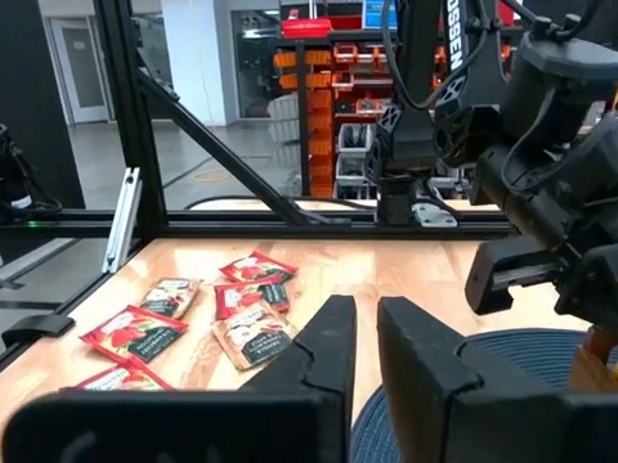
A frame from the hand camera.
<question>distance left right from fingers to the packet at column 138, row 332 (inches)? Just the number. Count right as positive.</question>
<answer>-7.4</answer>
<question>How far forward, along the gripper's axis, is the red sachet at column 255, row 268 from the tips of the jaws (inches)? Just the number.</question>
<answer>14.3</answer>
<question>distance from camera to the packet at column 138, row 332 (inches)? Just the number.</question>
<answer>15.4</answer>
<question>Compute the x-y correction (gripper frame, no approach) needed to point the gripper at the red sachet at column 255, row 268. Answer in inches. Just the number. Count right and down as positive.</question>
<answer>-3.7, 6.3</answer>
